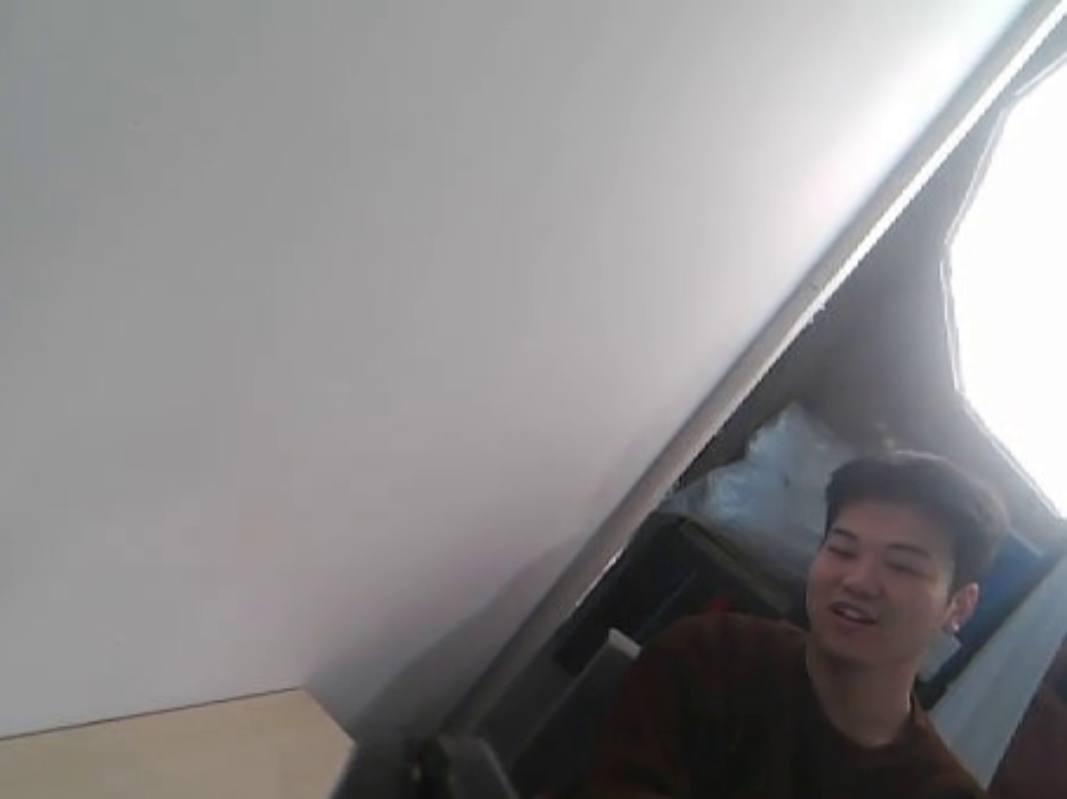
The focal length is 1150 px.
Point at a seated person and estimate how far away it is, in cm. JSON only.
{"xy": [800, 774], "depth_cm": 134.6}
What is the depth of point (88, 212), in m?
0.548
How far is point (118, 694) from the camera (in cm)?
87.6
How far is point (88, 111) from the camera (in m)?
0.511
